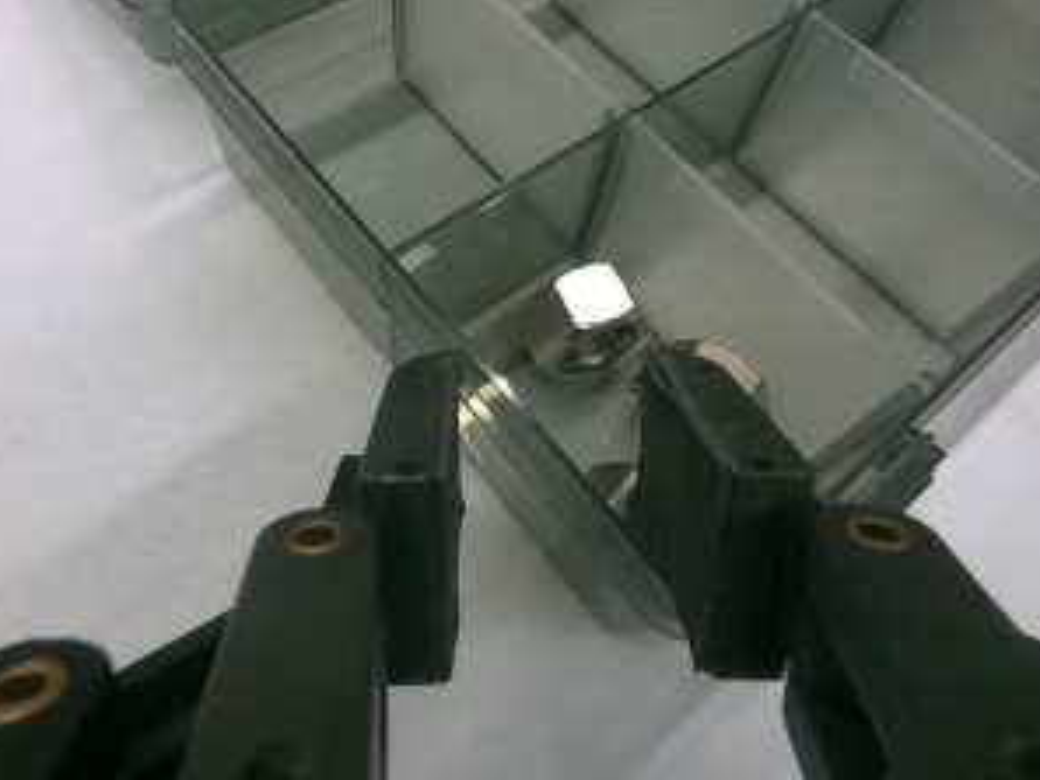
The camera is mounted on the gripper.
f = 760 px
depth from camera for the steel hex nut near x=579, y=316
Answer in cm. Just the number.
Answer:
12.0
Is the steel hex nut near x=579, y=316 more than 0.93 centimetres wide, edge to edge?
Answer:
yep
